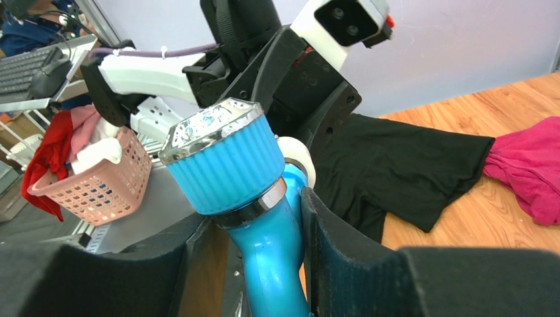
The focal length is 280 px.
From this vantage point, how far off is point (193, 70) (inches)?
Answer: 13.4
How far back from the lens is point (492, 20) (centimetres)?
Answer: 63.7
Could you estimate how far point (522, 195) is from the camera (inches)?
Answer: 17.3
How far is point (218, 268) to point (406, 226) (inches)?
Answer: 18.2
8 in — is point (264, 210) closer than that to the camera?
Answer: yes
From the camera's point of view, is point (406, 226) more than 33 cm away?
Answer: yes
